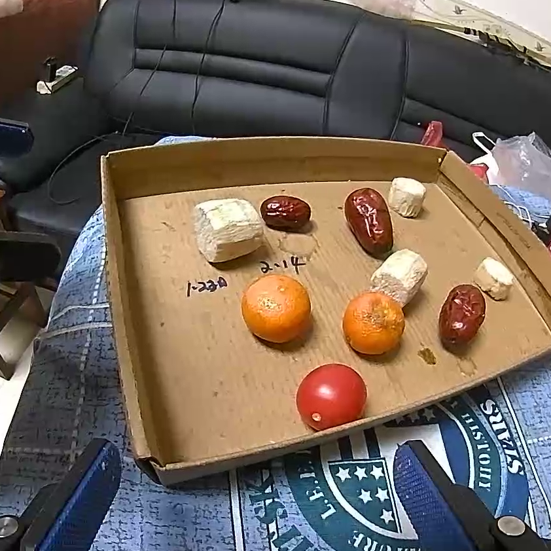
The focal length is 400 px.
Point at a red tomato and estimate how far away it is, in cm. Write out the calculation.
Position in the image: (329, 395)
Endpoints: (296, 406), (365, 384)
Size in pixels = sqrt((365 - 296)^2 + (406 - 384)^2) = 72 px
True size ≈ 3.1 cm
Depth = focal length * true size / size in pixels = 400 * 3.1 / 72 = 17.2 cm
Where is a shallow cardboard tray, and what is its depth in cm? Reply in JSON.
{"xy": [276, 162], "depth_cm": 28.1}
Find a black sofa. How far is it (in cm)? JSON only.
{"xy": [309, 60], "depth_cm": 90.6}
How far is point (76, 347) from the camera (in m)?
0.190
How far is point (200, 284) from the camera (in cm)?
22.0
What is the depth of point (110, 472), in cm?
10.4
